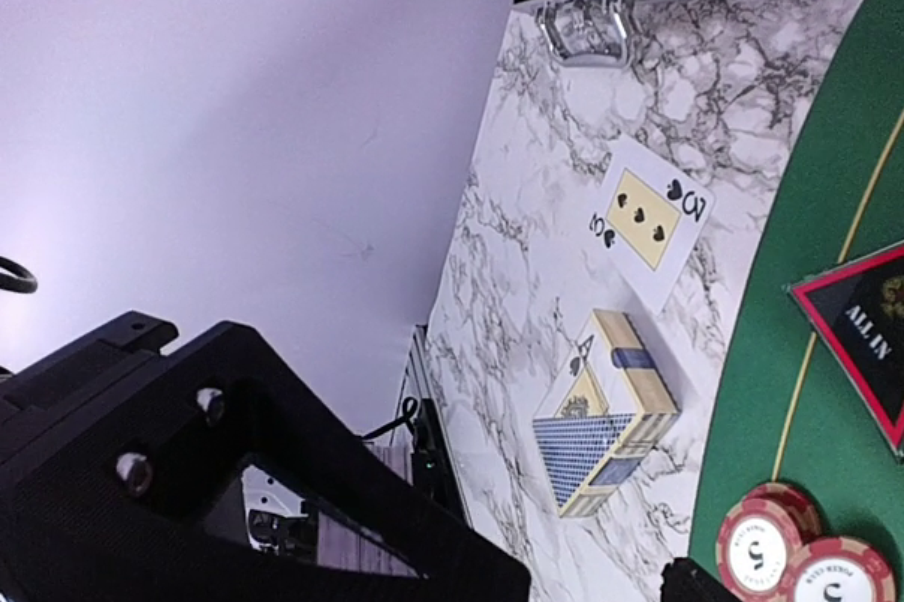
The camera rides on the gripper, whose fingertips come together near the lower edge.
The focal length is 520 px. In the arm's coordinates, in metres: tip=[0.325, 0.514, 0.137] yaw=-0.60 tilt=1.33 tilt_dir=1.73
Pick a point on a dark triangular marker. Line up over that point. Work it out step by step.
Dark triangular marker: at (879, 309)
Spot straight below the gripper: (800, 538)
Gap right in the image ≈ 0.041 m
Gap up in the image ≈ 0.061 m
Image right, in the arm's axes = (cos(yaw), sin(yaw)) = (cos(-0.60), sin(-0.60)) = (0.825, -0.565)
Image up, in the arm's axes = (-sin(yaw), cos(yaw)) = (0.565, 0.825)
Move = gap right · image right + gap up · image up = 0.041 · (0.825, -0.565) + 0.061 · (0.565, 0.825) = (0.068, 0.027) m
New position = tip + move = (0.325, 0.514) + (0.068, 0.027) = (0.393, 0.541) m
Distance to move = √(0.068² + 0.027²) = 0.073 m
Lined up before the move (within 0.02 m)? 0.073 ≥ 0.02, so no
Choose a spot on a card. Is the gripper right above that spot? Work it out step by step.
Card: at (650, 213)
Spot straight below the gripper: (800, 538)
Gap right in the image ≈ -0.062 m
Gap up in the image ≈ 0.150 m
Image right, in the arm's axes = (cos(yaw), sin(yaw)) = (cos(-0.60), sin(-0.60)) = (0.825, -0.565)
Image up, in the arm's axes = (-sin(yaw), cos(yaw)) = (0.565, 0.825)
Move = gap right · image right + gap up · image up = -0.062 · (0.825, -0.565) + 0.150 · (0.565, 0.825) = (0.034, 0.159) m
New position = tip + move = (0.325, 0.514) + (0.034, 0.159) = (0.359, 0.673) m
Distance to move = √(0.034² + 0.159²) = 0.163 m
Lined up (within 0.02 m)? 0.163 ≥ 0.02, so no
